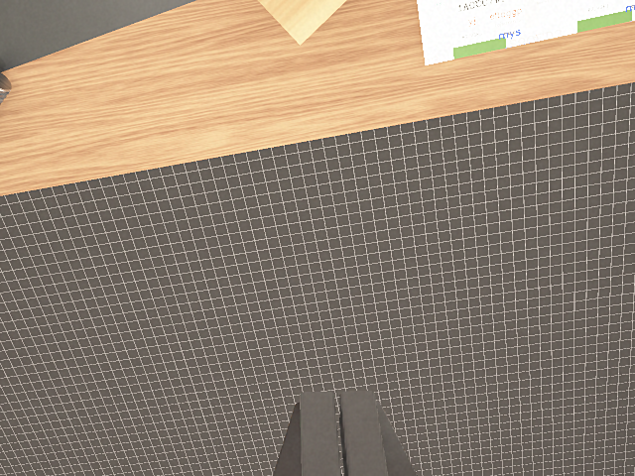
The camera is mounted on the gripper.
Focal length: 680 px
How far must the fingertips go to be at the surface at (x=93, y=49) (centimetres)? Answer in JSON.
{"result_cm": 32.1}

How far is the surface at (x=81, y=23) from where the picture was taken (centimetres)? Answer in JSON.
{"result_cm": 38.1}

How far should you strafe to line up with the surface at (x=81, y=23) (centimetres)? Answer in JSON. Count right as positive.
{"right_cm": -12.3}

